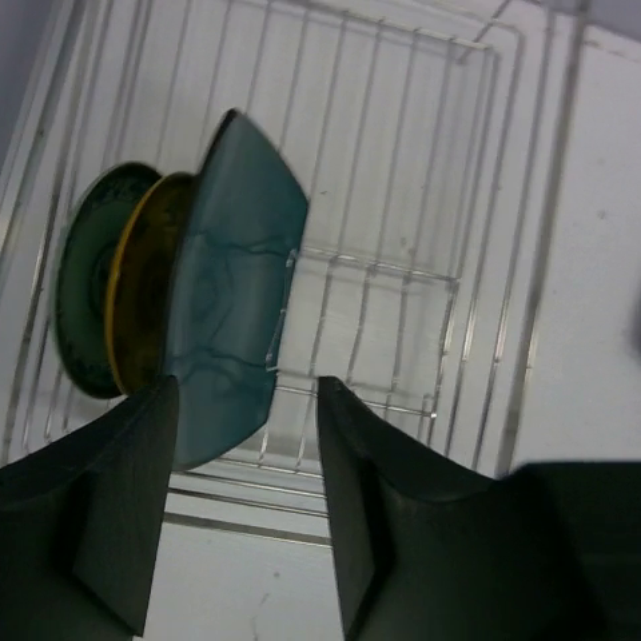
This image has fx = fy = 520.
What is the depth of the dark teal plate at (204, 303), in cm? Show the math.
Real span ≈ 17.2 cm
Opposite edges: (198, 465), (260, 132)
Span in the image = √((260 − 198)² + (465 − 132)²) = 339 px
Distance = focal length × real span ÷ span in the image = 520 × 17.2 ÷ 339 = 26.4 cm
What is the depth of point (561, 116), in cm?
44.8
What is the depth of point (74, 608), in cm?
7.3
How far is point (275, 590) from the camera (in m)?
0.420
